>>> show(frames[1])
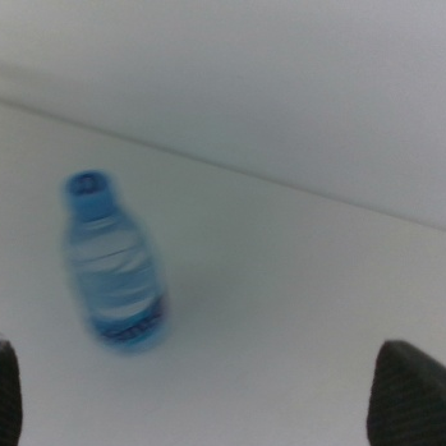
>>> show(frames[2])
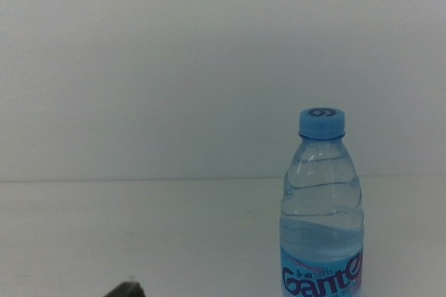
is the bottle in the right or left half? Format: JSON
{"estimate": "right"}

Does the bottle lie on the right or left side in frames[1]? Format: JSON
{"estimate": "left"}

